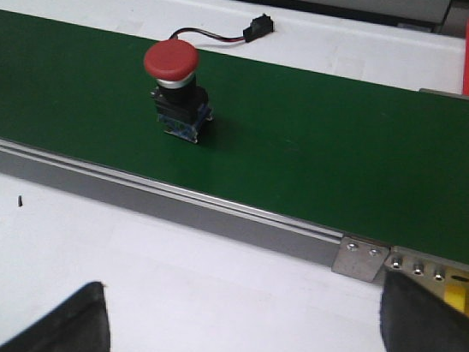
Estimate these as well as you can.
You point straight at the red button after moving 5 centimetres left and 6 centimetres up.
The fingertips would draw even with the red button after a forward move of 20 centimetres.
